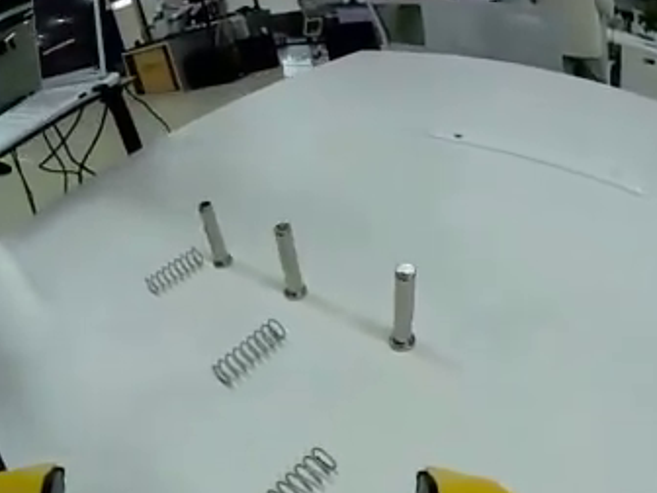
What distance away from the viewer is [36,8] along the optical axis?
0.572m

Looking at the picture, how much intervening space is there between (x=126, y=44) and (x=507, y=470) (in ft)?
20.547

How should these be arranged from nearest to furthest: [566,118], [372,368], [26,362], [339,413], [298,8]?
[339,413] → [372,368] → [26,362] → [566,118] → [298,8]

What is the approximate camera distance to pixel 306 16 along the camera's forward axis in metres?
5.098

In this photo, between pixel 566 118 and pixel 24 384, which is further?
pixel 566 118

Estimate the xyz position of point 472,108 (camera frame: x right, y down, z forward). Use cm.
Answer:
(24.1, -22.4, 62.3)

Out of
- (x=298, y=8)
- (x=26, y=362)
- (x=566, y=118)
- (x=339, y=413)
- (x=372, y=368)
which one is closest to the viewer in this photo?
(x=339, y=413)

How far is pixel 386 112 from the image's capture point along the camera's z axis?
2.072ft

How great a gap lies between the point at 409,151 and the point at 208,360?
0.353 metres

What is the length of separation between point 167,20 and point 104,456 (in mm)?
5790

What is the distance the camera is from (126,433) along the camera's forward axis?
21.1 centimetres

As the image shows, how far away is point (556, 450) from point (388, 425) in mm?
99

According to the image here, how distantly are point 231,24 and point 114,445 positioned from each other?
5585 millimetres

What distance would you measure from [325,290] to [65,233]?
35.4 cm

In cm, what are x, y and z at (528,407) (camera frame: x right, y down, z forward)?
(12.0, 8.6, 20.6)

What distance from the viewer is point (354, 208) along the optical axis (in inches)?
15.63

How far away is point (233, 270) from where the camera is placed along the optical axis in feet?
1.102

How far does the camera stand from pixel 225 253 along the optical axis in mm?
338

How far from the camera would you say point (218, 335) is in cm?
27.6

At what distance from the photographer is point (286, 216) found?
399 mm

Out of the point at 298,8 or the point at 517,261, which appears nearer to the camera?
the point at 517,261

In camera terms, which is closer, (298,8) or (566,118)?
(566,118)

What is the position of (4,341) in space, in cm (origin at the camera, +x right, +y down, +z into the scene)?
(-29.4, 8.2, 28.8)
